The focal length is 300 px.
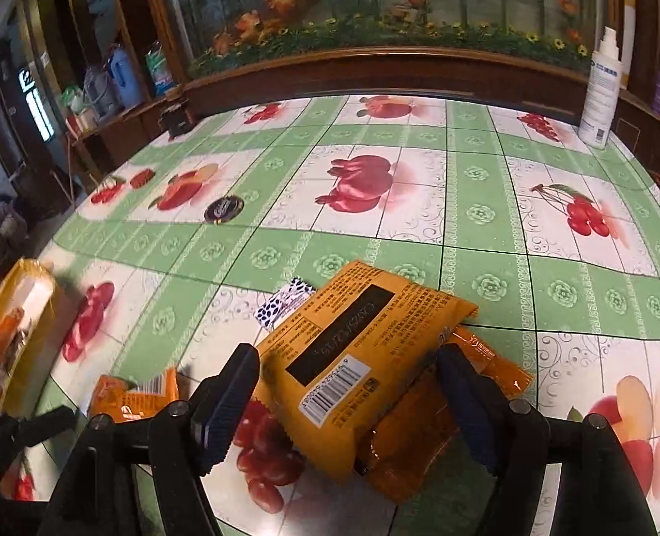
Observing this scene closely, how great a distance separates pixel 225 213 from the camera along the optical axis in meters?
0.25

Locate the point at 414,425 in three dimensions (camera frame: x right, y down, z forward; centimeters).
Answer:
(3.1, 6.0, 9.9)

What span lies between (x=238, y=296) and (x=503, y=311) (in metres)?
0.16

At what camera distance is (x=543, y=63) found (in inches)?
25.93

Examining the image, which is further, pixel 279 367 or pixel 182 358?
pixel 182 358

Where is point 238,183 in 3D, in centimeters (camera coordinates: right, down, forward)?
(-9.3, -8.6, 28.5)

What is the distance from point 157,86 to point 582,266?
5.398 ft

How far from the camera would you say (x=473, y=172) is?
0.24m

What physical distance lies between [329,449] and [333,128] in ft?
1.11

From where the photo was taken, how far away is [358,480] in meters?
0.11

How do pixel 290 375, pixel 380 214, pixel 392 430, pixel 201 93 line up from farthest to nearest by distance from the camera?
1. pixel 201 93
2. pixel 380 214
3. pixel 290 375
4. pixel 392 430

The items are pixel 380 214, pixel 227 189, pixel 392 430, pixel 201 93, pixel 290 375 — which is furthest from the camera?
pixel 201 93

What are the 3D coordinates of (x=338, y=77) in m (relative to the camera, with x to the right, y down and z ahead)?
(0.023, -0.694, 0.930)

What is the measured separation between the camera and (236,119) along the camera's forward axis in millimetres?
436

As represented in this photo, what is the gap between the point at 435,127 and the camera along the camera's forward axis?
30.2 centimetres

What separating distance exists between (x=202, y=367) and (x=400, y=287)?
0.397 feet

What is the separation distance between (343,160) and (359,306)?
18.7 centimetres

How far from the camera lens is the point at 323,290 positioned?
152 mm

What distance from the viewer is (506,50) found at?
697 millimetres

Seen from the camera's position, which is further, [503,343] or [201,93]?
[201,93]

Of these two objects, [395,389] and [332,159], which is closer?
[395,389]

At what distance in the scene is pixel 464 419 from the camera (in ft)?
0.26

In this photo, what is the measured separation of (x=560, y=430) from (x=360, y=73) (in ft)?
3.68
